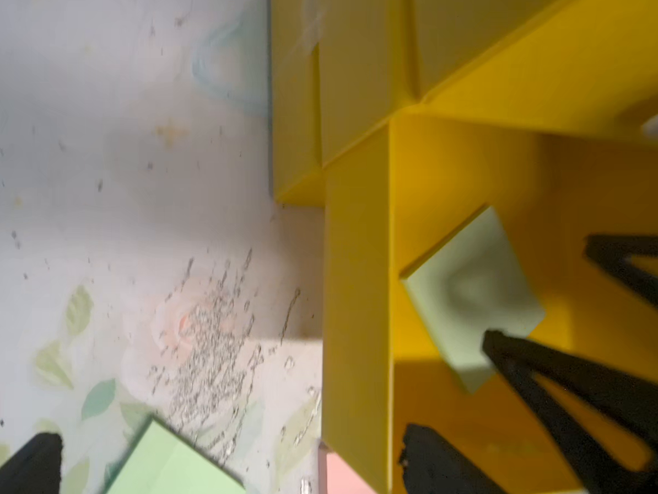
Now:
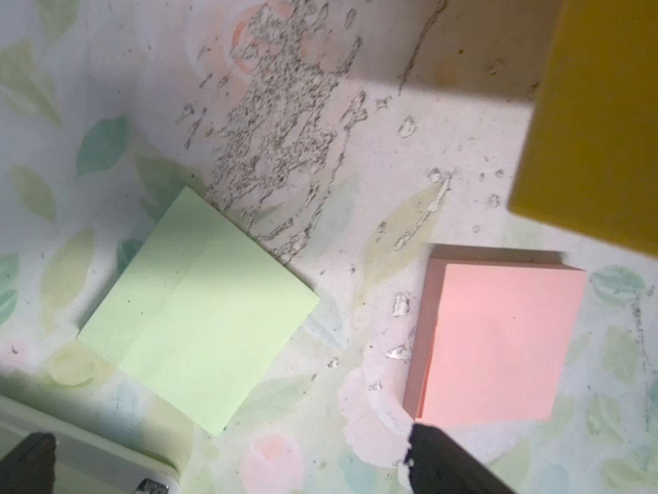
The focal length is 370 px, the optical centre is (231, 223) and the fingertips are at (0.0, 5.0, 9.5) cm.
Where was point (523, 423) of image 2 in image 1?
out of view
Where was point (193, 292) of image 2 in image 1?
out of view
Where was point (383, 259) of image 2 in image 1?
[287, 454]
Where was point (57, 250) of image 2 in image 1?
[63, 476]
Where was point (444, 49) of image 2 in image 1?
[303, 316]
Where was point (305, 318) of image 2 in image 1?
out of view
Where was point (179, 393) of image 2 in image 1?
out of view
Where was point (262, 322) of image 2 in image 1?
out of view
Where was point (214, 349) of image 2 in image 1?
out of view
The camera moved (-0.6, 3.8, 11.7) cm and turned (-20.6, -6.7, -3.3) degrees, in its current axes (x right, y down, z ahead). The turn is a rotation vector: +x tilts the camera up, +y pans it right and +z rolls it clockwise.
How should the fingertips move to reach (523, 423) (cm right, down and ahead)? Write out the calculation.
In image 1: out of view, so can't triangulate
Depth by eye ≈ 20.7 cm
Right of the camera ≈ 16.4 cm
Down from the camera ≈ 10.4 cm
Offset = (right, down, depth) - fingertips = (16.4, 10.4, 20.7) - (0.0, 5.0, 9.5) = (16.4, 5.4, 11.2) cm
Between the fingers? no
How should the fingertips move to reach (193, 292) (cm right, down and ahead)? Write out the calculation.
In image 1: out of view, so can't triangulate
Depth by eye ≈ 16.0 cm
Right of the camera ≈ -1.7 cm
Down from the camera ≈ 2.8 cm
Offset = (right, down, depth) - fingertips = (-1.7, 2.8, 16.0) - (0.0, 5.0, 9.5) = (-1.7, -2.2, 6.5) cm
Between the fingers? no
